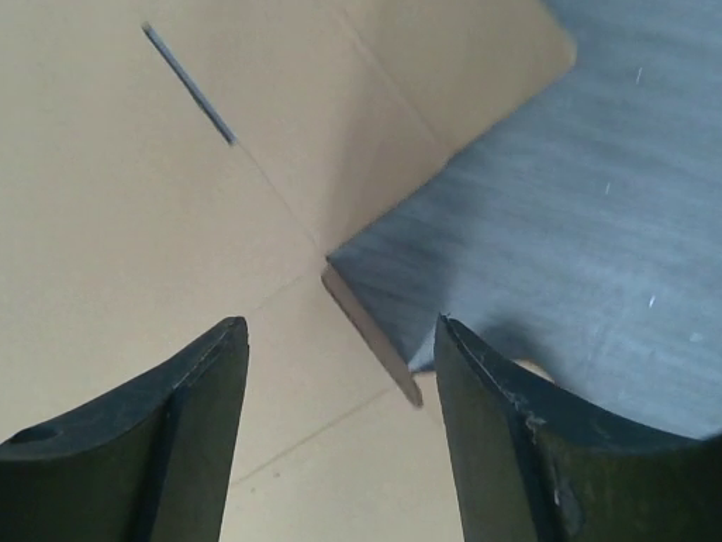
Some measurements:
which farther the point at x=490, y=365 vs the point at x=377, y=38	the point at x=377, y=38
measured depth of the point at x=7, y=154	25cm
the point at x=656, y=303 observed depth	21cm
